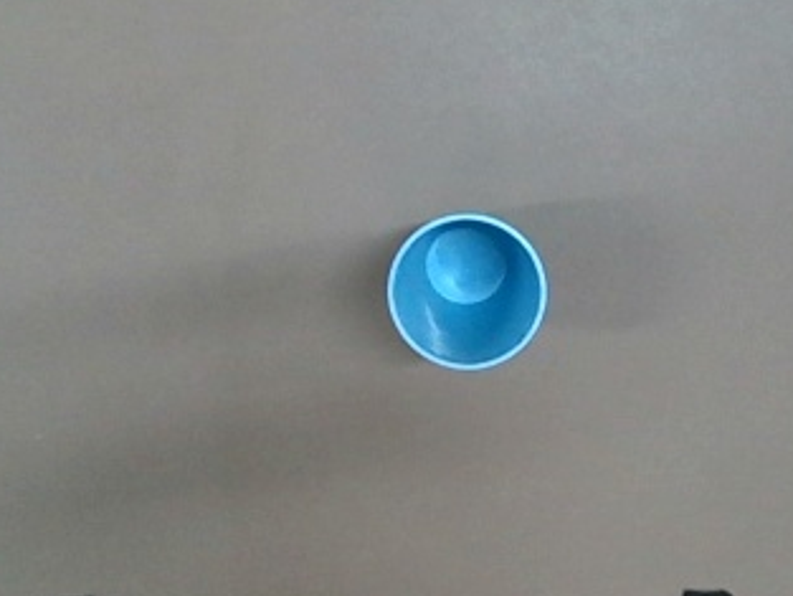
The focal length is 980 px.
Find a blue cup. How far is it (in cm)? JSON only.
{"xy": [464, 275], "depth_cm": 58.3}
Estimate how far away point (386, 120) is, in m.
0.57
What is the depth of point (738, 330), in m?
0.58
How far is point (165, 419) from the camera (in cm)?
59.9
